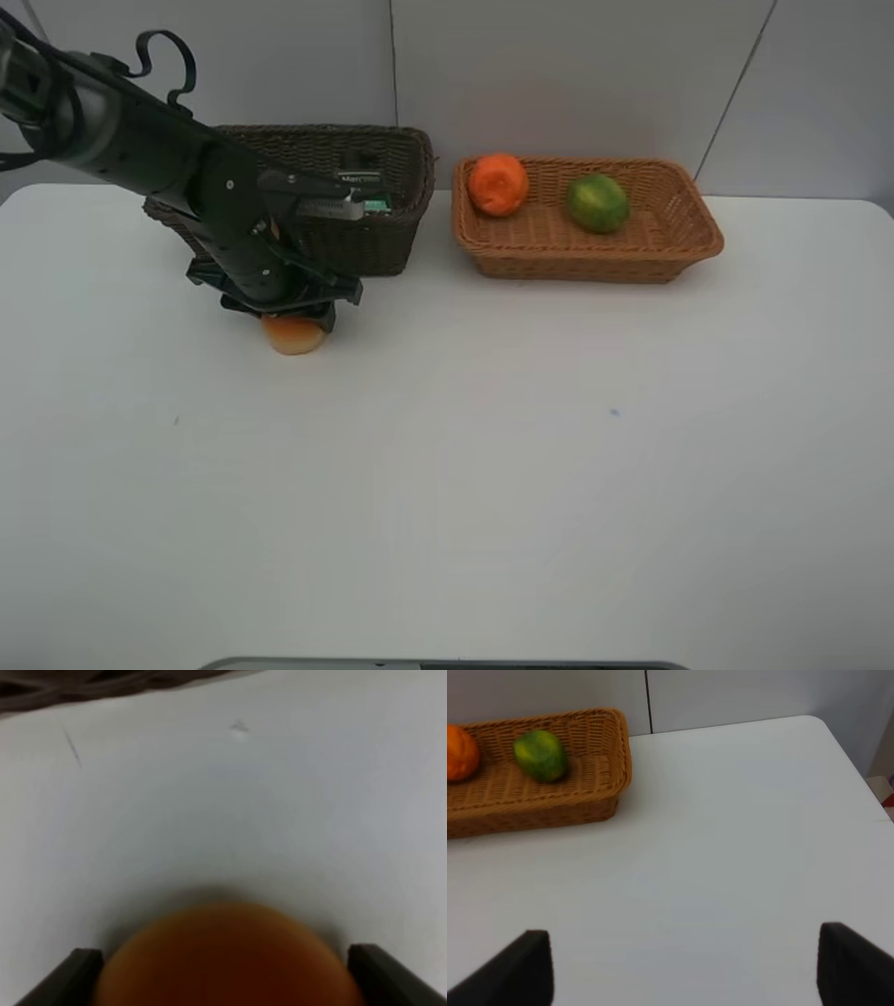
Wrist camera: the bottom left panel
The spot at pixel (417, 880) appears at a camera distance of 11.6 centimeters.
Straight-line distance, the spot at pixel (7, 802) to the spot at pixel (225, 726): 5.0 centimeters.
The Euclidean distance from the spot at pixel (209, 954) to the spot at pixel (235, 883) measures 3.2 centimeters.
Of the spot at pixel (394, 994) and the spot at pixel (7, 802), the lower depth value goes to the spot at pixel (394, 994).
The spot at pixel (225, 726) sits 11.1 centimeters from the camera.
